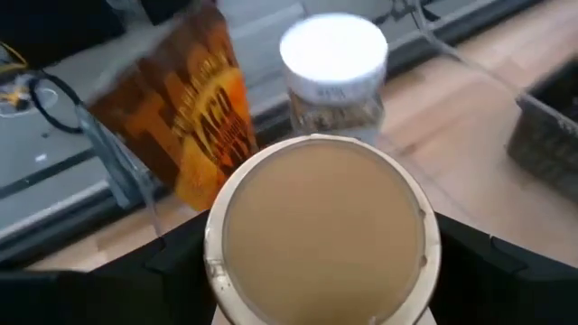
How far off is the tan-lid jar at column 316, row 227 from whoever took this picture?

2.9 in

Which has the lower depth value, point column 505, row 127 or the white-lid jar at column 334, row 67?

the white-lid jar at column 334, row 67

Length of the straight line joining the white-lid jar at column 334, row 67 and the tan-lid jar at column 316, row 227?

2.7 in

